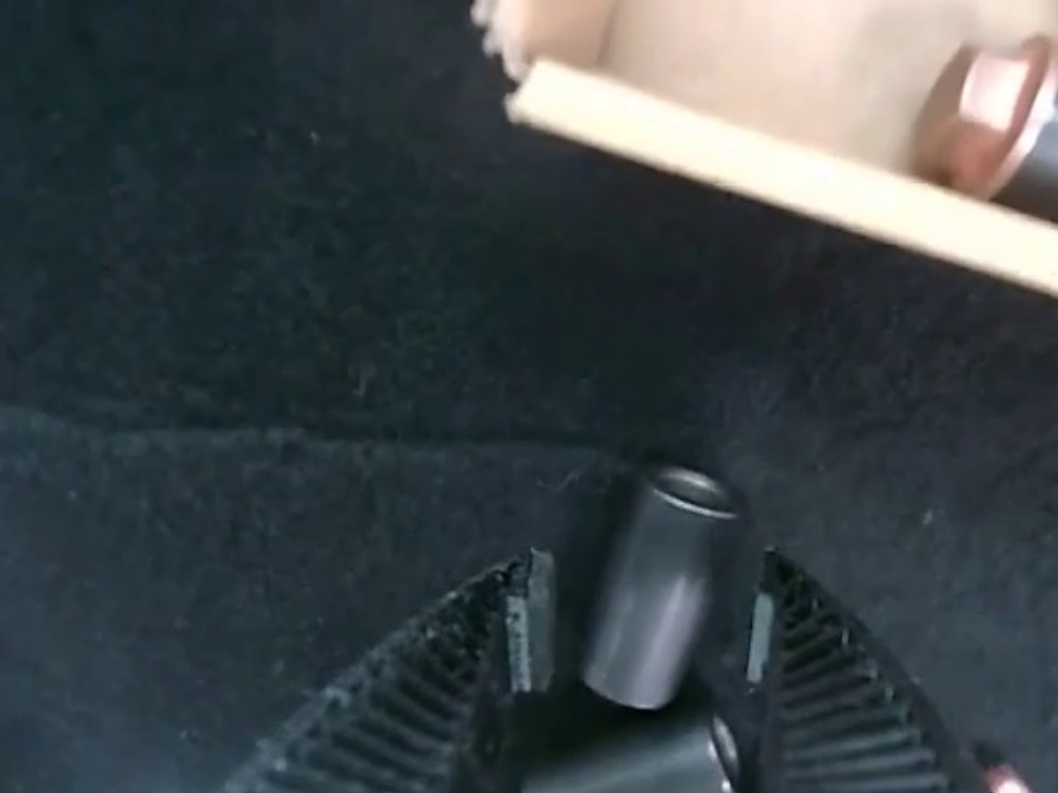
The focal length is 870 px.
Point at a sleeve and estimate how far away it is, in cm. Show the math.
Pixel: (659, 555)
Edges: (616, 701), (698, 473)
Span in the image = √((698 - 616)² + (701 - 473)²) = 242 px
Actual span ≈ 3.8 cm
Distance = focal length · actual span / span in the image = 870 · 3.8 / 242 = 13.7 cm
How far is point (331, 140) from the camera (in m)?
0.142
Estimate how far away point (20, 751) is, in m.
0.192
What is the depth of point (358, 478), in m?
0.158
